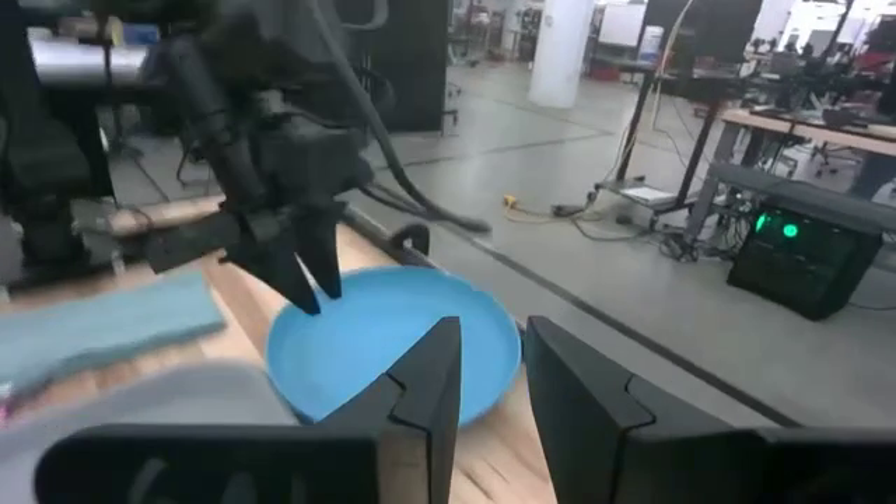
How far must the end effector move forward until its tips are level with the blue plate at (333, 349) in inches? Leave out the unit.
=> 12.4
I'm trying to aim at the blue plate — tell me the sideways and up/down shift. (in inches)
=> left 5.2, down 8.1
